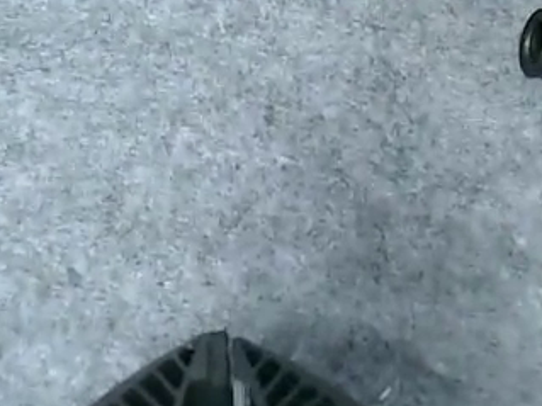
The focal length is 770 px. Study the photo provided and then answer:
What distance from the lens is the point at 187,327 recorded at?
171mm

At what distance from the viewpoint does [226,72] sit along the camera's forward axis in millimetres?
203

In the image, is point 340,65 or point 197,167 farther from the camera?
point 340,65

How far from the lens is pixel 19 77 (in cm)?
19.2

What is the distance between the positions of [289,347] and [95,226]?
53 mm

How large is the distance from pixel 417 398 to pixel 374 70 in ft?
0.295

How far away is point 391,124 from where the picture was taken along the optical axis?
204 millimetres

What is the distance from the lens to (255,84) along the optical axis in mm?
203

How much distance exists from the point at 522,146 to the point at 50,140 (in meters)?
0.123

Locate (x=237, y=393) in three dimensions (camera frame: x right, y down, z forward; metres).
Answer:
(-0.005, 0.030, 0.119)

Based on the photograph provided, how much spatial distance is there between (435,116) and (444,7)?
3.9 centimetres

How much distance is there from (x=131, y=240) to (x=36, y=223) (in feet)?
0.071

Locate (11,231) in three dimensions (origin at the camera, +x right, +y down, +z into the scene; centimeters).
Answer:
(-5.9, 0.7, 17.4)

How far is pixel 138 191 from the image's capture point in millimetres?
183

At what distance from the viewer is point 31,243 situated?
6.83 inches

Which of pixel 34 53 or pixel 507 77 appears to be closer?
pixel 34 53

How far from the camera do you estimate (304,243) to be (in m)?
0.184

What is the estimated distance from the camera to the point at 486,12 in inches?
8.98

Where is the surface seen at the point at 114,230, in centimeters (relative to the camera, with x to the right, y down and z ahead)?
(-3.6, 0.6, 17.8)

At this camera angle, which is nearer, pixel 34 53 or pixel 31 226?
pixel 31 226

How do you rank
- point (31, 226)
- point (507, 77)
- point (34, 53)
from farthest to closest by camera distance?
1. point (507, 77)
2. point (34, 53)
3. point (31, 226)

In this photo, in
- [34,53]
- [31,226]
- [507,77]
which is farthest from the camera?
[507,77]
